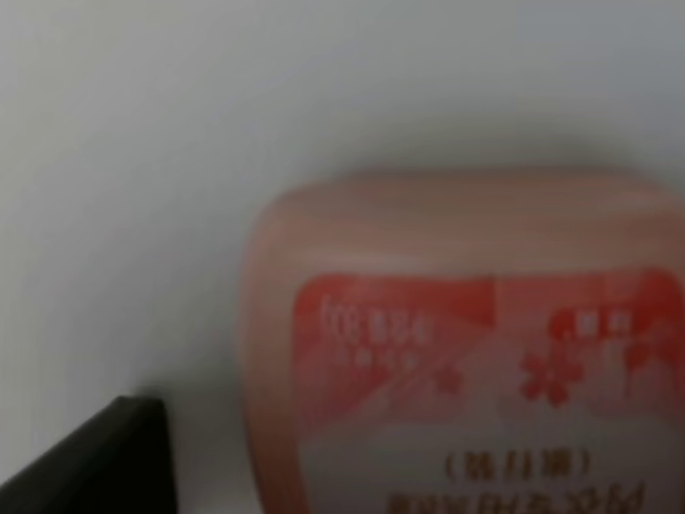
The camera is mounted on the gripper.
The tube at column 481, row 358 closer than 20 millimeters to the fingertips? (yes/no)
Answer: no
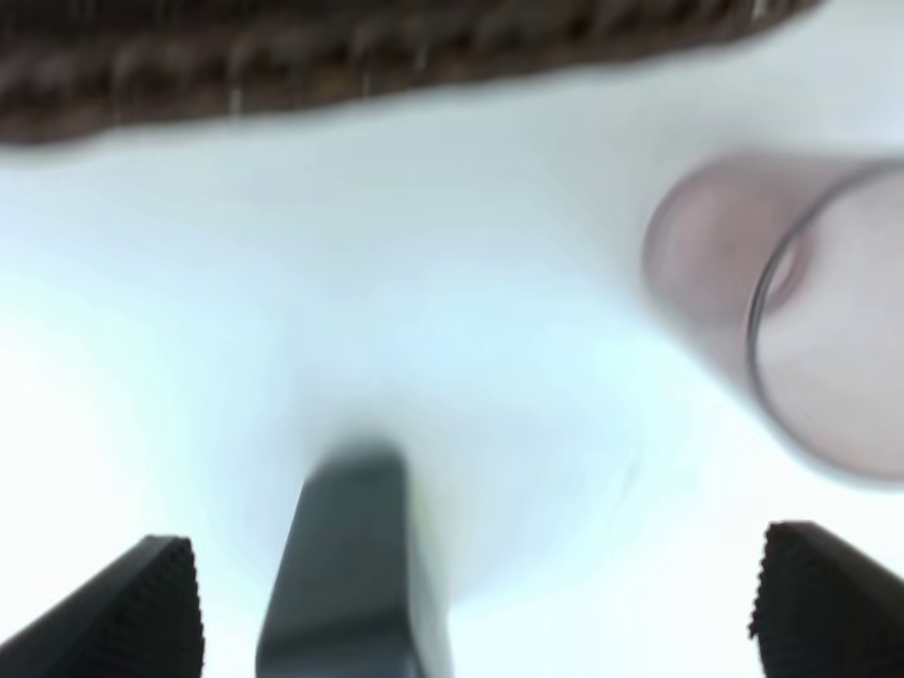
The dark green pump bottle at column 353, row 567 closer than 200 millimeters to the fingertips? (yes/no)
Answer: yes
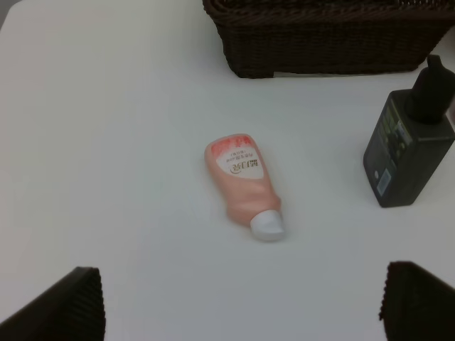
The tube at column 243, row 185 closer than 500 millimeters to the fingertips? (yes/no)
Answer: yes
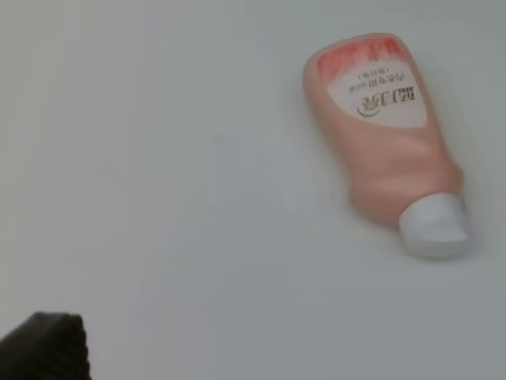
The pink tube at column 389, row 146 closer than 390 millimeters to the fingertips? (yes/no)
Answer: yes
